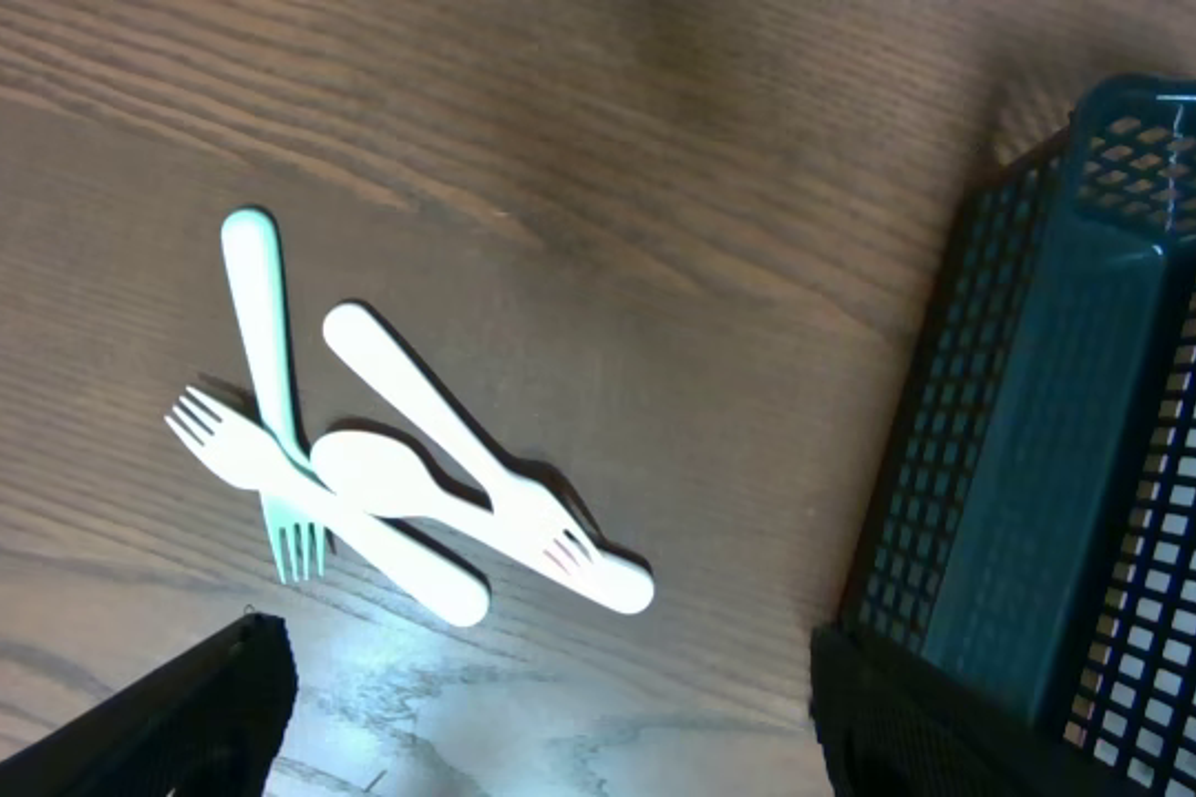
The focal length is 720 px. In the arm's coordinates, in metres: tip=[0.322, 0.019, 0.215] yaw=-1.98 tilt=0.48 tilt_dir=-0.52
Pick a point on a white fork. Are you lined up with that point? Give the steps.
White fork: pixel (231, 443)
Spot straight below the gripper: (510, 486)
Offset right in the picture: about -0.116 m
Offset up in the picture: about 0.017 m
Picture right, in the arm's axes = (cos(yaw), sin(yaw)) = (cos(-1.98), sin(-1.98)) = (-0.398, -0.917)
Picture up, in the arm's axes = (-sin(yaw), cos(yaw)) = (0.917, -0.398)
Move = offset right * picture right + offset up * picture up = -0.116 * (-0.398, -0.917) + 0.017 * (0.917, -0.398) = (0.062, 0.100) m
New position = tip + move = (0.322, 0.019) + (0.062, 0.100) = (0.384, 0.119) m
Distance to move = sqrt(0.062^2 + 0.100^2) = 0.118 m
Lined up (within 0.02 m)? 0.118 >= 0.02, so no
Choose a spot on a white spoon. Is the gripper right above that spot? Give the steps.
White spoon: pixel (373, 472)
Spot straight below the gripper: (510, 486)
Offset right in the picture: about -0.059 m
Offset up in the picture: about 0.005 m
Picture right, in the arm's axes = (cos(yaw), sin(yaw)) = (cos(-1.98), sin(-1.98)) = (-0.398, -0.917)
Picture up, in the arm's axes = (-sin(yaw), cos(yaw)) = (0.917, -0.398)
Move = offset right * picture right + offset up * picture up = -0.059 * (-0.398, -0.917) + 0.005 * (0.917, -0.398) = (0.028, 0.052) m
New position = tip + move = (0.322, 0.019) + (0.028, 0.052) = (0.350, 0.071) m
Distance to move = sqrt(0.028^2 + 0.052^2) = 0.059 m
Lined up (within 0.02 m)? 0.059 >= 0.02, so no
